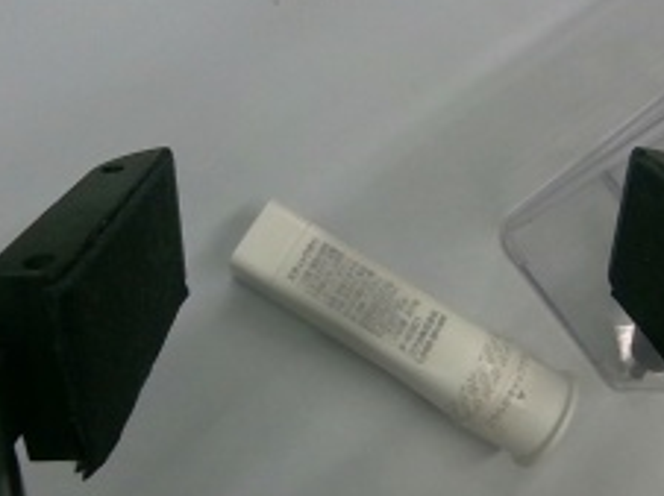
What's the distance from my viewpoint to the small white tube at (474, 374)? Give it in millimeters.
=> 150 millimeters.
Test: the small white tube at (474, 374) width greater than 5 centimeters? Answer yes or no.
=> No.
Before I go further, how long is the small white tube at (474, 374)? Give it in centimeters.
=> 8.7 centimeters.
